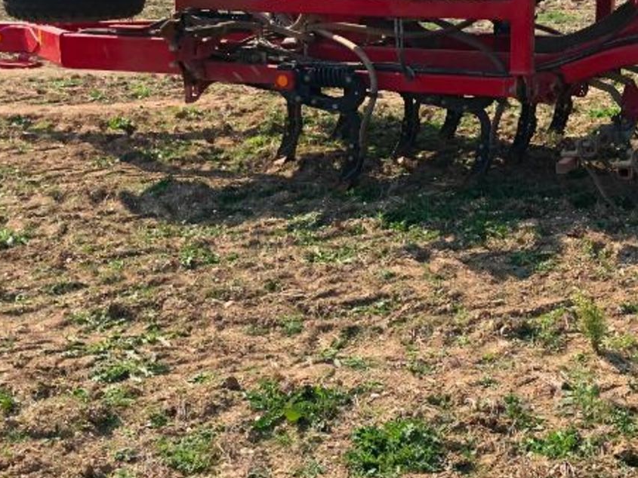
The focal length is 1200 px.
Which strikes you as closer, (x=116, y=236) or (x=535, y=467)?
(x=535, y=467)

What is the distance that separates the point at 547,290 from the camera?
6198mm

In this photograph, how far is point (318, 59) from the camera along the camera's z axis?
8363mm

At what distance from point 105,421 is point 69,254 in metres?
2.20

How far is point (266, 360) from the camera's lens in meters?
5.59

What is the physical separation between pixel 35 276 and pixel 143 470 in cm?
238

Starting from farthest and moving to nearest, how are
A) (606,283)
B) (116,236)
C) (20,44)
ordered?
(20,44), (116,236), (606,283)

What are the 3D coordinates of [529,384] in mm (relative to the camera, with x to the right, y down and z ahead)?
(911, 634, 5147)

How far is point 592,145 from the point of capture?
7.25m

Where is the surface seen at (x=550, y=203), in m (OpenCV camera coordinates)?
(1.49, -0.23, 7.66)

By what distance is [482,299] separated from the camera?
20.1 ft

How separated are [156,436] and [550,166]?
4.45m

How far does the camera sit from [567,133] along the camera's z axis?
930cm

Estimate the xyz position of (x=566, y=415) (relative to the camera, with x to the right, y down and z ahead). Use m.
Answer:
(1.01, 0.72, 4.83)

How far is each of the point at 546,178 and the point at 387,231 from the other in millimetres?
1551

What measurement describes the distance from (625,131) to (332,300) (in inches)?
92.1

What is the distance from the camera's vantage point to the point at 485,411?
4.89 metres

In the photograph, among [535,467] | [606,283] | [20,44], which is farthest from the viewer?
[20,44]

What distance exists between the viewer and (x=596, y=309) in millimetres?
5556

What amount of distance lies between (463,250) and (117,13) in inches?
144

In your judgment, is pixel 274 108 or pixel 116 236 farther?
pixel 274 108

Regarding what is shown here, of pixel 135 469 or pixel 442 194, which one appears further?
pixel 442 194

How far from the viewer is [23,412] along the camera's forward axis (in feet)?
16.8
